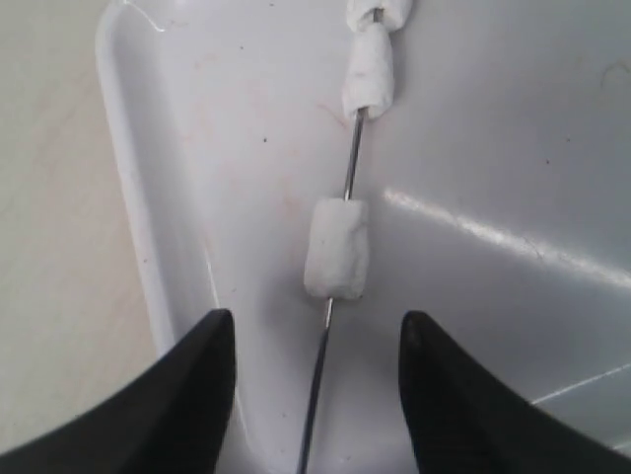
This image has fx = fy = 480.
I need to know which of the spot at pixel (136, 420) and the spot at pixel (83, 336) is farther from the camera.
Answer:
The spot at pixel (83, 336)
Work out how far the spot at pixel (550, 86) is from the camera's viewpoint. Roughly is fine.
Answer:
152 mm
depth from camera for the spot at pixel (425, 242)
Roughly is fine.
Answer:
142 mm
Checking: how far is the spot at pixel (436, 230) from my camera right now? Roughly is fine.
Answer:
143 mm
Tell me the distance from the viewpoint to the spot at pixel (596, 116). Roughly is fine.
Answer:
148 mm
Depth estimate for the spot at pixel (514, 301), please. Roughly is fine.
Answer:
136 mm
